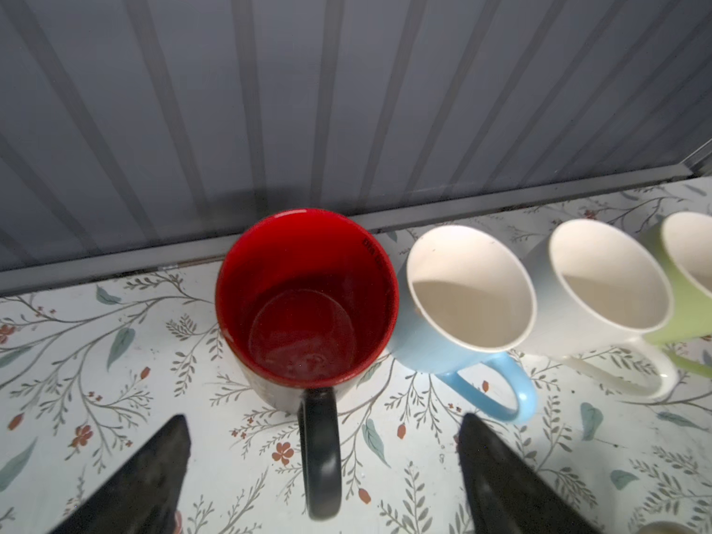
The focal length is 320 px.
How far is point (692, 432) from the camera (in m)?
0.271
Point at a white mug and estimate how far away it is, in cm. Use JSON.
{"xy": [600, 281], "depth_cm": 24.9}
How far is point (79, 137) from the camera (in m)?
0.216
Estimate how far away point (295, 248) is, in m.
0.227
